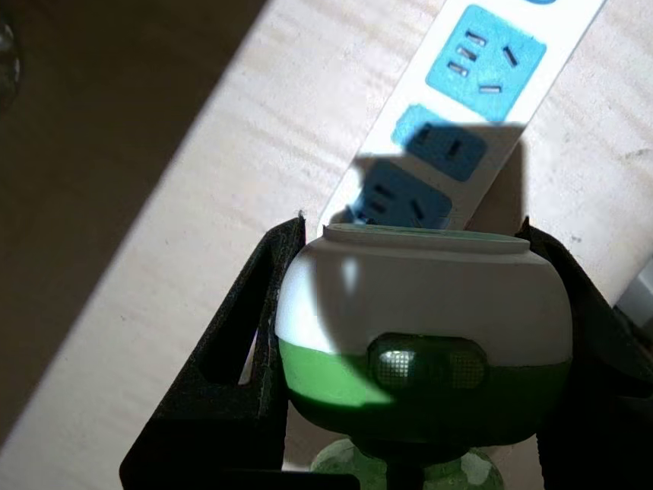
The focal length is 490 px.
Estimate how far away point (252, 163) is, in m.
0.229
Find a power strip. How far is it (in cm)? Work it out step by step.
Location: (512, 21)
Endpoints: (407, 66), (519, 136)
Apparent span = sqrt((519 - 407)^2 + (136 - 66)^2) = 132 px
Real span ≈ 5.1 cm
Depth = focal length * real span / apparent span = 490 * 5.1 / 132 = 18.9 cm
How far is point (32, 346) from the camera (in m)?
0.252
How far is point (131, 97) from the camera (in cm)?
23.4
